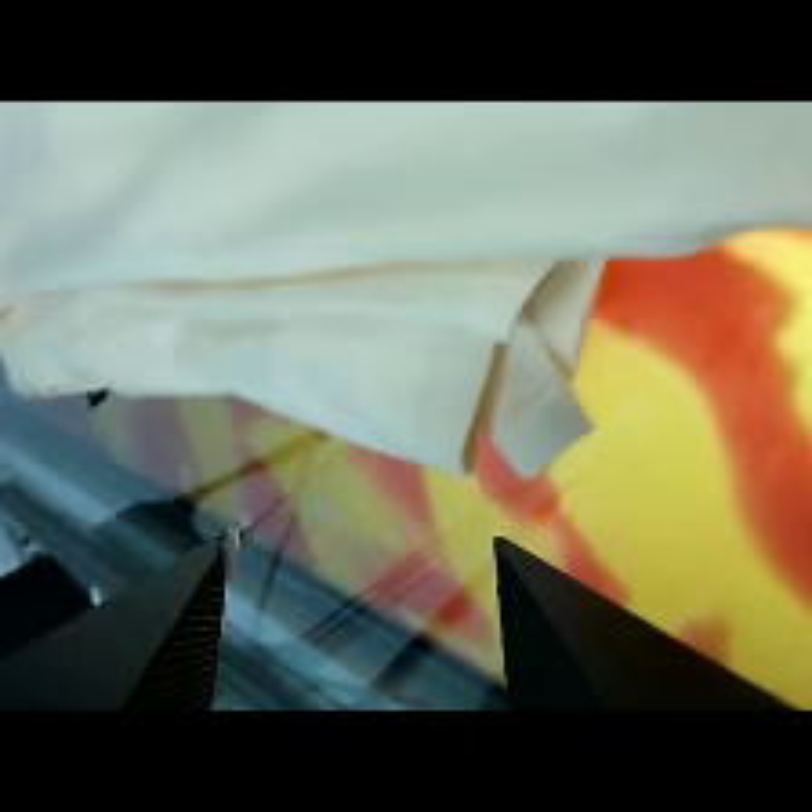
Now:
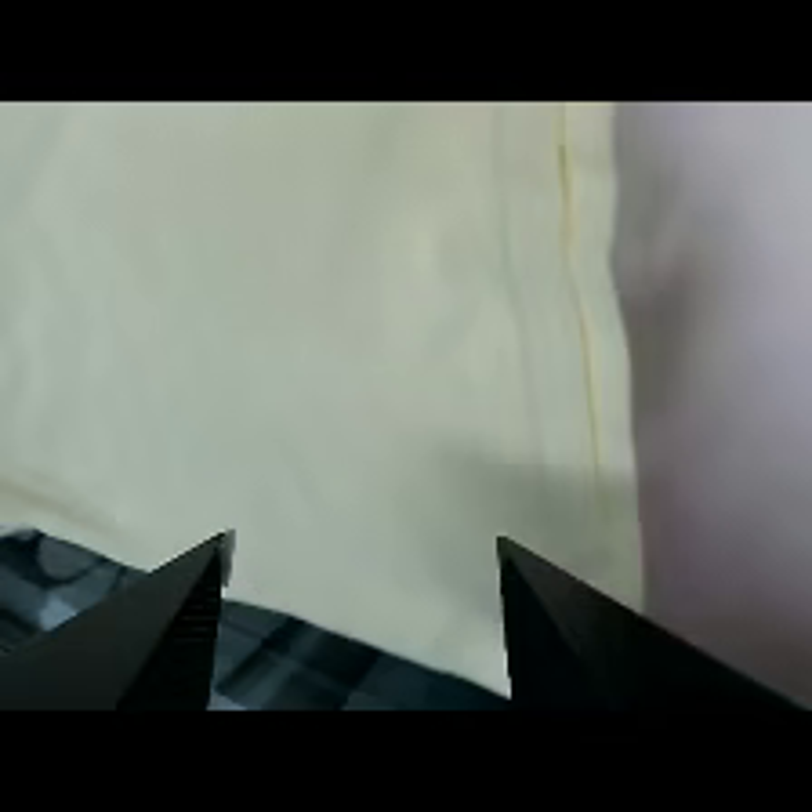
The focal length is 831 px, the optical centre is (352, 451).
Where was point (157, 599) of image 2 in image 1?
on the gripper
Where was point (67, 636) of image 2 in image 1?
on the gripper
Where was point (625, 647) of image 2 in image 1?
on the gripper
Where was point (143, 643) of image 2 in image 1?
on the gripper
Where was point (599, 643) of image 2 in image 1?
on the gripper
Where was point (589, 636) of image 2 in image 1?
on the gripper
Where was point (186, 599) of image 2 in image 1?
on the gripper
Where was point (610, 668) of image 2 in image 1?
on the gripper
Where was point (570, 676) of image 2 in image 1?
on the gripper
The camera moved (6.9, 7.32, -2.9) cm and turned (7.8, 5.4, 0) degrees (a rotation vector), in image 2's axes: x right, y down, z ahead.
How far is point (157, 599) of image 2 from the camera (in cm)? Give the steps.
In image 1: it moves with the camera, so can't triangulate
Estimated depth ≈ 15.2 cm
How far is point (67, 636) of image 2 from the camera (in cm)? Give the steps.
In image 1: it moves with the camera, so can't triangulate
Estimated depth ≈ 13.5 cm
